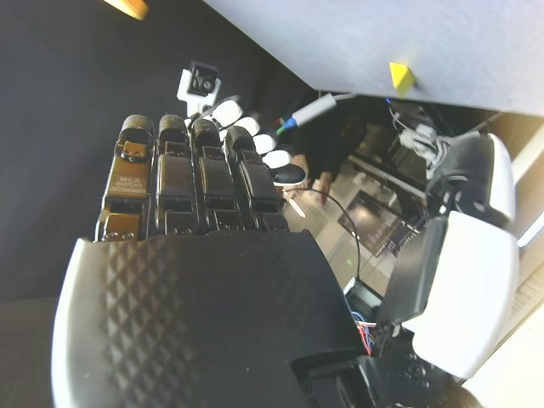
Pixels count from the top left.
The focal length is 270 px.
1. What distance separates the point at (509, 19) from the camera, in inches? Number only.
7
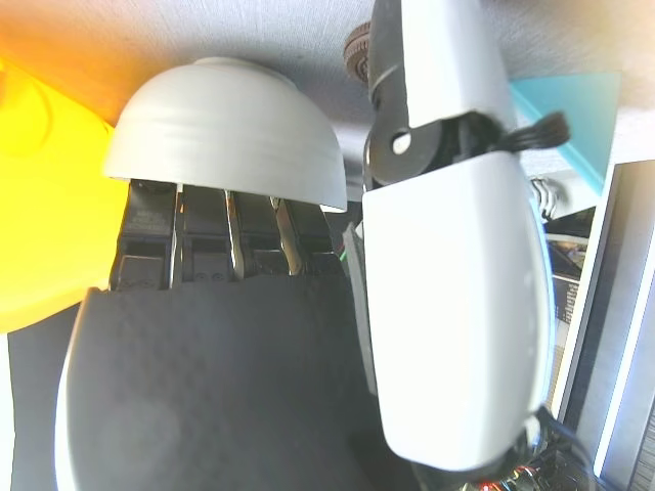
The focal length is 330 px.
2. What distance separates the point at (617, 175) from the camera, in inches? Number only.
17
